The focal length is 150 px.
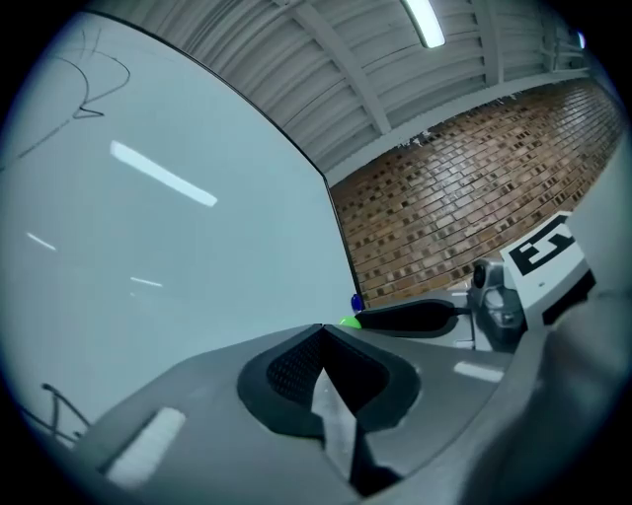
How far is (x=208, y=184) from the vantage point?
0.310 feet

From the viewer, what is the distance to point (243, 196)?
123 millimetres

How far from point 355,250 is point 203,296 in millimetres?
1028

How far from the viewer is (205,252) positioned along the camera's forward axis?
0.079 m

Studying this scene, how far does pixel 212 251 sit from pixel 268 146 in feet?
0.698

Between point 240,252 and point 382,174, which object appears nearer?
point 240,252

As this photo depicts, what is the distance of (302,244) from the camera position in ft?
0.583

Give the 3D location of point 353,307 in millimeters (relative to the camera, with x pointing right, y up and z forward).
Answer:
(56, -89, 225)

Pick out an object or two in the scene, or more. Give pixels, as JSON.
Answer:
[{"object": "green magnet", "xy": [350, 322]}]

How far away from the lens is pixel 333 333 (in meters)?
0.089

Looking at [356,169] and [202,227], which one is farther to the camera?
[356,169]

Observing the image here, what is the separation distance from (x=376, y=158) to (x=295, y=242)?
134.2 centimetres

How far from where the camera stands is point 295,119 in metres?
1.086

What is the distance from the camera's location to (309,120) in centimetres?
111.4

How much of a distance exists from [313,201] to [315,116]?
1.400 meters

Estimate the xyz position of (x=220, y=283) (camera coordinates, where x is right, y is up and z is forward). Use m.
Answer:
(-0.059, -0.020, 0.081)

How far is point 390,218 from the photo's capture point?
0.936 meters

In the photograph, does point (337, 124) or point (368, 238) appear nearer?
point (368, 238)
